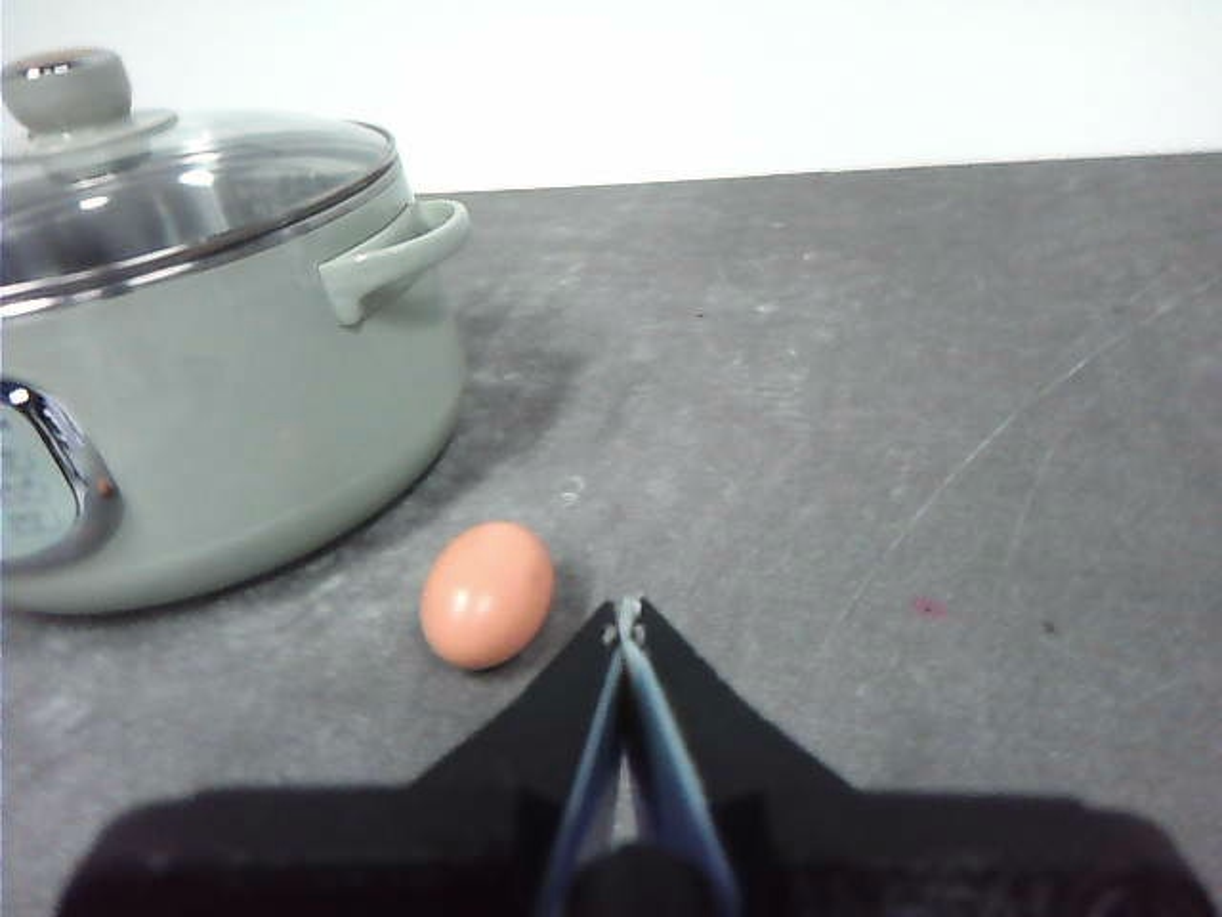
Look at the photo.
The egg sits 28.4 cm from the camera.
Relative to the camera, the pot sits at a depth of 29.8 cm.
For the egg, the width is 4.3 cm.
